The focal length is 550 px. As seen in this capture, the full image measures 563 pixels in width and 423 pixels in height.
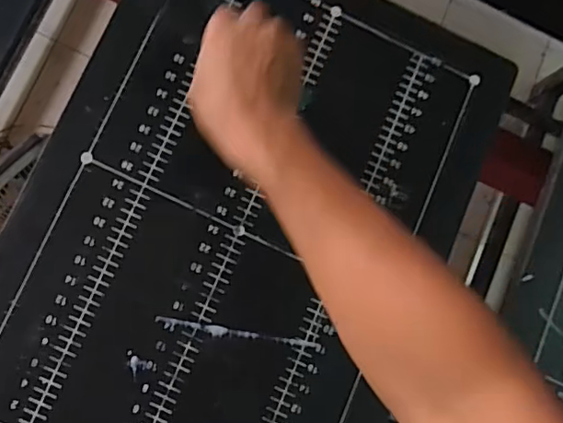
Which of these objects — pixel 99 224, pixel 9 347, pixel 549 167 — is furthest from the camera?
pixel 549 167

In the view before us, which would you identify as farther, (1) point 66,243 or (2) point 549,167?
(2) point 549,167

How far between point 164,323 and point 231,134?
190 mm

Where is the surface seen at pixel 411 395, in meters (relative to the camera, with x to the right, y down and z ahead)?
(0.073, 0.109, 0.337)

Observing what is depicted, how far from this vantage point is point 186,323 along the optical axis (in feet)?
1.625

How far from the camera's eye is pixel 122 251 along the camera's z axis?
491 mm

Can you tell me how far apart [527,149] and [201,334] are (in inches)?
16.31

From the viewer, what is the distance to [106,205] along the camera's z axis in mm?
497

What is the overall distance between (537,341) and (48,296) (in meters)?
0.483

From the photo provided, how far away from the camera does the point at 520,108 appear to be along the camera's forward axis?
2.286 ft

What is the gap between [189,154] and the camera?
534 millimetres

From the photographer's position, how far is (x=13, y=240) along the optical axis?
0.459m

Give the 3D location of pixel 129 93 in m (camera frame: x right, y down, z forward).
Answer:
(-0.149, -0.112, 0.530)

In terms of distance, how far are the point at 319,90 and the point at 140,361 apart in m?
0.323

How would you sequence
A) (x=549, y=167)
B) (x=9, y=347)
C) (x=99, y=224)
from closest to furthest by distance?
1. (x=9, y=347)
2. (x=99, y=224)
3. (x=549, y=167)

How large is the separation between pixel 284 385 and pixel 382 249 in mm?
217

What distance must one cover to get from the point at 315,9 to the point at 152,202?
10.47 inches

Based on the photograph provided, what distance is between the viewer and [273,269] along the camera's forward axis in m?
0.530

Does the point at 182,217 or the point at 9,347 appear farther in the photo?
the point at 182,217

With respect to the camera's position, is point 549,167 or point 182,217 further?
point 549,167

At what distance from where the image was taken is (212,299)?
508 millimetres

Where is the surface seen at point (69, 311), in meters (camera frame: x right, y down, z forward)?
(-0.191, 0.090, 0.463)

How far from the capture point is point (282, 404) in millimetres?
506
